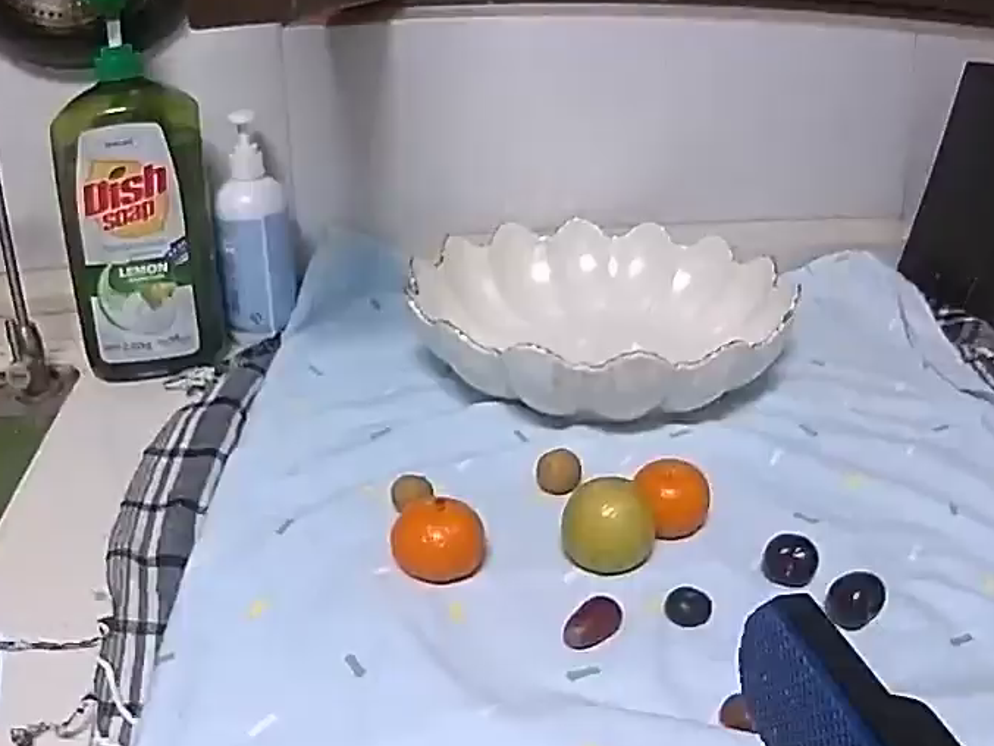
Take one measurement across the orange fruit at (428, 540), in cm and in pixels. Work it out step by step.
Actual size ≈ 4.7 cm
Endpoints: (389, 540), (485, 540)
Size in pixels = 485 − 389 = 96 px
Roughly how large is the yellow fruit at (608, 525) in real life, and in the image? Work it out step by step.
Actual size ≈ 4.8 cm
Endpoints: (608, 477), (608, 573)
Size in pixels = 573 − 477 = 96 px
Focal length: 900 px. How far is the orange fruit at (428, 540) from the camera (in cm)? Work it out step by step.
Distance = focal length × actual size / size in pixels = 900 × 4.7 / 96 = 44.1 cm
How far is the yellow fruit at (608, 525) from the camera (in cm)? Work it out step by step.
Distance = focal length × actual size / size in pixels = 900 × 4.8 / 96 = 45.0 cm
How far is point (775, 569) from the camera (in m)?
0.409
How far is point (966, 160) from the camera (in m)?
0.636
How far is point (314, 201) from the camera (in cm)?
76.0
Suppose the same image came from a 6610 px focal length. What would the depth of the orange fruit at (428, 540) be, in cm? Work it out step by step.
Distance = focal length × actual size / size in pixels = 6610 × 4.7 / 96 = 323.6 cm
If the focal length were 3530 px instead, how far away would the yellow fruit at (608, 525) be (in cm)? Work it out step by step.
Distance = focal length × actual size / size in pixels = 3530 × 4.8 / 96 = 176.5 cm
